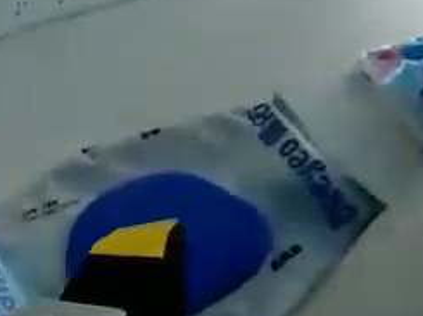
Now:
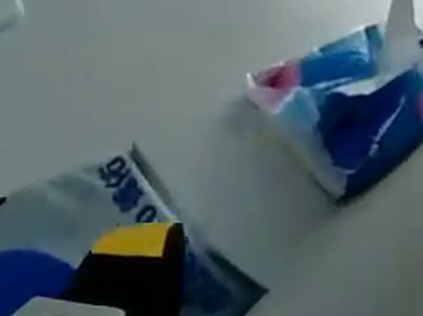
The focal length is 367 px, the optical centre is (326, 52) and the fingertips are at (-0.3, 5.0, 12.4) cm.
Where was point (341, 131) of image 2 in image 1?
out of view
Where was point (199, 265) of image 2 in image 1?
[333, 188]
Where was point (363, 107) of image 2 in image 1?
out of view
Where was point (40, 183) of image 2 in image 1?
[190, 121]
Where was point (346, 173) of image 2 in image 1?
out of view
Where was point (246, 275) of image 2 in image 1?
[371, 194]
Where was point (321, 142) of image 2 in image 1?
out of view
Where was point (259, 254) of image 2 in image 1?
[378, 184]
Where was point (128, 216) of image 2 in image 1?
[271, 149]
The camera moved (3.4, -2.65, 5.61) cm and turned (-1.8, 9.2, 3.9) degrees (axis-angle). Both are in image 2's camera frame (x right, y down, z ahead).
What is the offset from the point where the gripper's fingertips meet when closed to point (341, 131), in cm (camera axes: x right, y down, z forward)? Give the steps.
Same point in image 1: out of view, so can't triangulate
Estimated depth ≈ 22.3 cm
Right of the camera = (x - centre x) · depth / focal length = (341 - 326) · 22.3 / 367 = 0.9 cm
Down from the camera = (y - centre y) · depth / focal length = (131 - 52) · 22.3 / 367 = 4.8 cm
Offset = (right, down, depth) - fingertips = (0.9, 4.8, 22.3) - (-0.3, 5.0, 12.4) = (1.2, -0.2, 9.9) cm
Would the fingertips close on that exact spot? no
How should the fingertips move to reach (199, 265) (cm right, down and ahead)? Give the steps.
Same point in image 1: (333, 188)
Lens distortion: too large to triangulate
Estimated depth ≈ 15.1 cm
Right of the camera ≈ -6.3 cm
Down from the camera ≈ 10.5 cm
Offset = (right, down, depth) - fingertips = (-6.3, 10.5, 15.1) - (-0.3, 5.0, 12.4) = (-6.0, 5.5, 2.7) cm
Would the fingertips close on that exact spot? no
